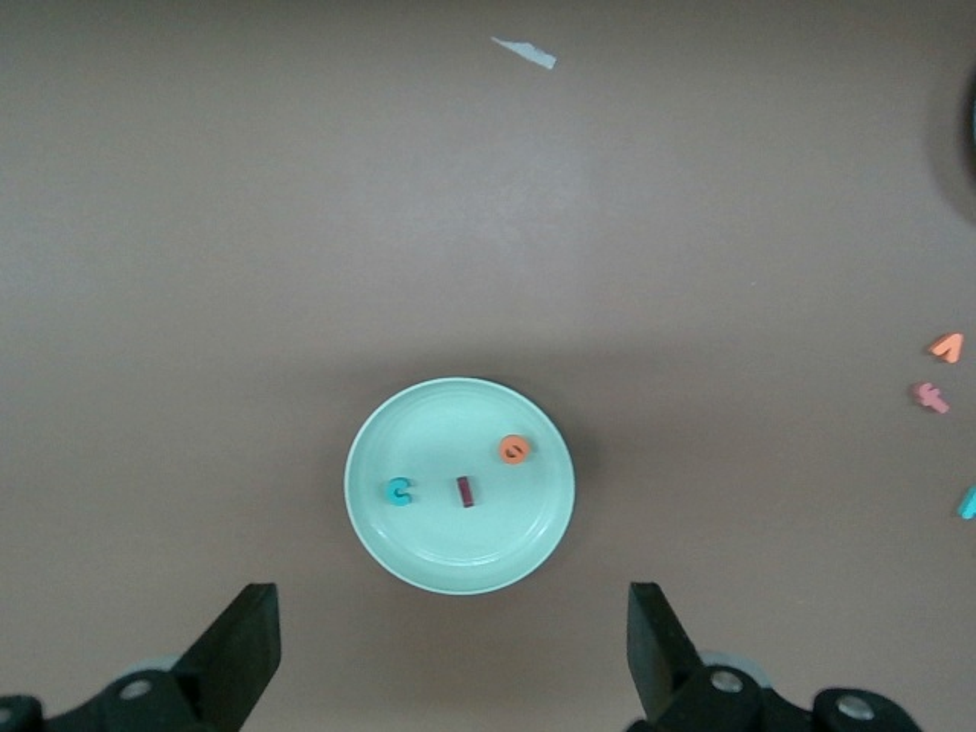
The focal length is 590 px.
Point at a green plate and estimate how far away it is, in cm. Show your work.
Position in the image: (435, 433)
Endpoints: (345, 486), (574, 486)
Apparent span = 574 - 345 = 229 px
Real span ≈ 19.8 cm
Depth = focal length × real span / apparent span = 590 × 19.8 / 229 = 51.0 cm
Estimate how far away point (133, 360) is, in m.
0.518
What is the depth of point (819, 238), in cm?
49.6
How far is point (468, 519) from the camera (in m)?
0.534
